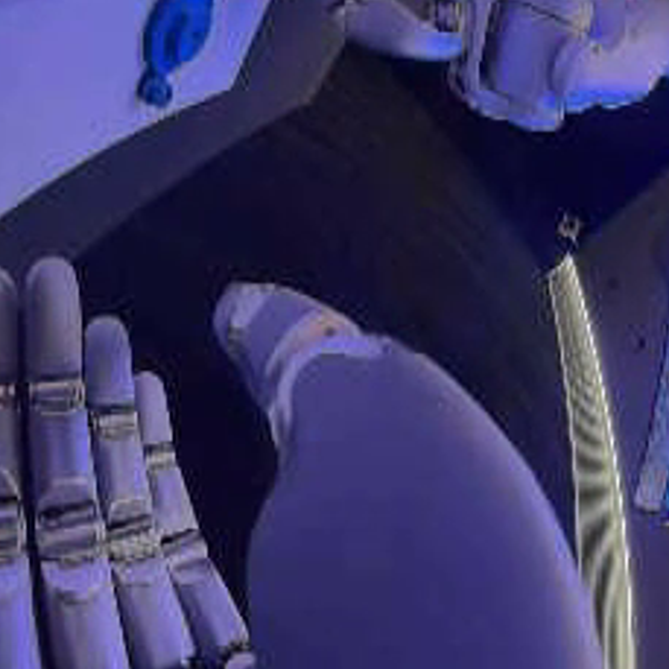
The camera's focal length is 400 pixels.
Q: Which is at less depth: point (13, 197) or point (127, 185)?
A: point (13, 197)
Q: So is point (77, 115) further from the camera than 36 centimetres, would you say? Reply YES or NO.
A: NO
Q: distance from camera to point (100, 48) (centimeters)?
A: 18
